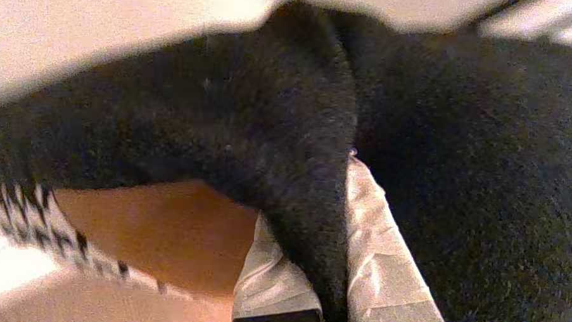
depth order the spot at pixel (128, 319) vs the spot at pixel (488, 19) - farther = spot at pixel (488, 19)
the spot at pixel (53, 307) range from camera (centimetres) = 38.1
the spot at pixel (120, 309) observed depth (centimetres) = 42.7
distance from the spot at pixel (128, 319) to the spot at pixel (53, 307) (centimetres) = 7.8
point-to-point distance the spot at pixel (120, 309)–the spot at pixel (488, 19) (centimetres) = 57.1
